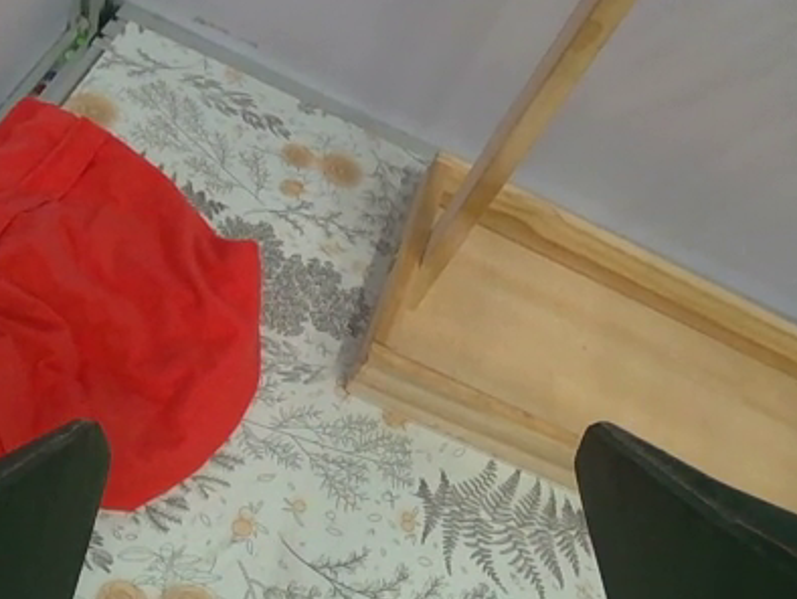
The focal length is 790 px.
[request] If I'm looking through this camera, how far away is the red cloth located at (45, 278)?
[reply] 19.6 in
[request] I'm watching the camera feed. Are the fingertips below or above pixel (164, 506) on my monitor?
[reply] above
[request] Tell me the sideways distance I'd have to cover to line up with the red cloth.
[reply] 7.7 in left
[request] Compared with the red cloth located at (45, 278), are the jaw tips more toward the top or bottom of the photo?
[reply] bottom
